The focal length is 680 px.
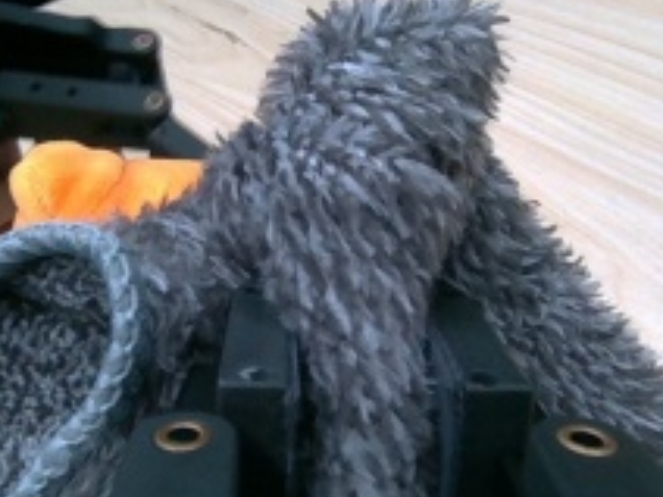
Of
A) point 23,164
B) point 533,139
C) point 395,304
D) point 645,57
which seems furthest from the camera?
point 645,57

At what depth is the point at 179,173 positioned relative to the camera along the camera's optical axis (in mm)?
156

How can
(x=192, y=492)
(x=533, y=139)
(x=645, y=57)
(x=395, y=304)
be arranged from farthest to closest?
(x=645, y=57) > (x=533, y=139) > (x=395, y=304) > (x=192, y=492)

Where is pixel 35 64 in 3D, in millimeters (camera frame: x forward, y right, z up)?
(197, -88, 55)

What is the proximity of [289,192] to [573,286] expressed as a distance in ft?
0.15

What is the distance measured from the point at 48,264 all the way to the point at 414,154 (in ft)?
0.17

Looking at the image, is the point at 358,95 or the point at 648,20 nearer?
the point at 358,95

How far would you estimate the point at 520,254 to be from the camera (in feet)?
0.33

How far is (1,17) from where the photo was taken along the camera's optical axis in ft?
0.62

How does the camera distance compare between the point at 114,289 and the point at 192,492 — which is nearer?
the point at 192,492

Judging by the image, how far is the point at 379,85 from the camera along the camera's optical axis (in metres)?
0.09

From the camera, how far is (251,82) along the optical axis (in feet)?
1.21

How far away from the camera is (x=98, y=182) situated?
146 mm

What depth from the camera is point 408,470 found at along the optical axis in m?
0.08

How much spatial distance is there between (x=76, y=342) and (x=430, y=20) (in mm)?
65

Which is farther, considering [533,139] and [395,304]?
[533,139]

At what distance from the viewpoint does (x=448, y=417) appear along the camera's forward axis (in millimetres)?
76

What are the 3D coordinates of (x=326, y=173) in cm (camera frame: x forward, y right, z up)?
(8.5, -0.1, 0.9)

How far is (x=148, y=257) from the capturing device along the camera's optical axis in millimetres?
91

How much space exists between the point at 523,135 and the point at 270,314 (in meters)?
0.23

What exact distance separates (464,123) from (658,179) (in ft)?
0.66

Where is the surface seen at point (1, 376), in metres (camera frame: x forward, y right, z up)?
(0.095, -0.048, -0.019)

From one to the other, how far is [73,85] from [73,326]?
11.9cm
